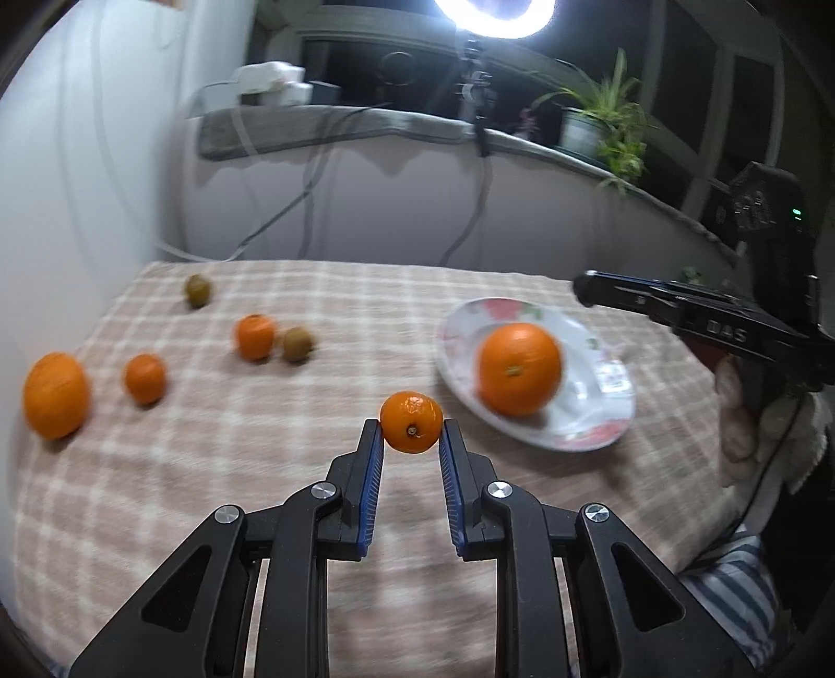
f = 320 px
In camera coordinates, the kiwi has a depth of 24 cm.
The z-distance from the camera to the checked cloth is 17 cm.
Side to side, the width of the small mandarin seen at (411, 421) is about 2 cm.
Between the smaller mandarin seen at (145, 378) and the small mandarin seen at (411, 421), the distance is 20 cm.
When the smaller mandarin seen at (145, 378) and the small mandarin seen at (411, 421) are compared by distance to the camera, the closer is the small mandarin.
The image puts the big orange at a depth of 18 cm.
